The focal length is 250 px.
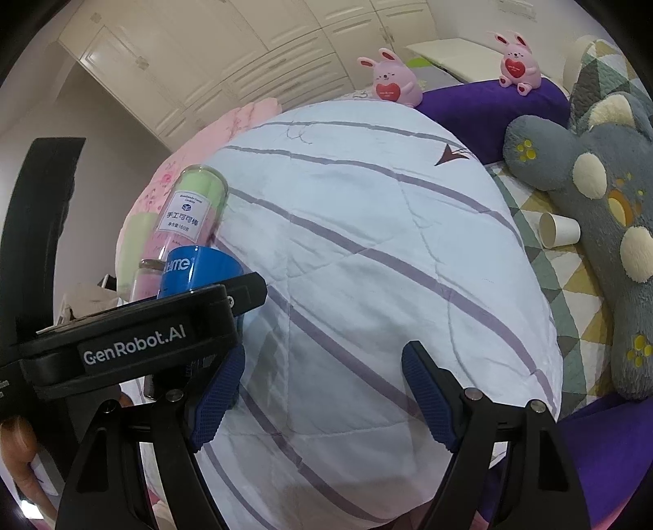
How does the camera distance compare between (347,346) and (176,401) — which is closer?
(176,401)

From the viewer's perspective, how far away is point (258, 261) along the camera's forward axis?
8.13 inches

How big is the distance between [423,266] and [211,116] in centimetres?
214.9

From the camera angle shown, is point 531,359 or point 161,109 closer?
point 531,359

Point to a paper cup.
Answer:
[558, 230]

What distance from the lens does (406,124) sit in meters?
0.205

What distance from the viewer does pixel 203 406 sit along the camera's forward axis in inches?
2.72

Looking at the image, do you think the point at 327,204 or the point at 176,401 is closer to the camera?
the point at 176,401

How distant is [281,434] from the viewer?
0.429 ft

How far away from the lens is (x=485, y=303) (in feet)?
0.376

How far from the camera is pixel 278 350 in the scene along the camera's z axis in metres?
0.159

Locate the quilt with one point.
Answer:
[387,252]

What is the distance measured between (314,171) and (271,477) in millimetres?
253

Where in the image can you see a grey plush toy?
(604, 212)

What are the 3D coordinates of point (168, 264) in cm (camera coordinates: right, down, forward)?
(-10.9, -1.1, 15.6)

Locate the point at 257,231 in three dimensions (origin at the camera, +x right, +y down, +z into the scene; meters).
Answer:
(-0.059, -0.045, 0.226)

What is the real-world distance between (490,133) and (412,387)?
0.616 m

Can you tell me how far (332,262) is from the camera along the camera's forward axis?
17.0cm

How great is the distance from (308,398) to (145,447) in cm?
21.7

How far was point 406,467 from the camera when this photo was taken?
9.4 cm
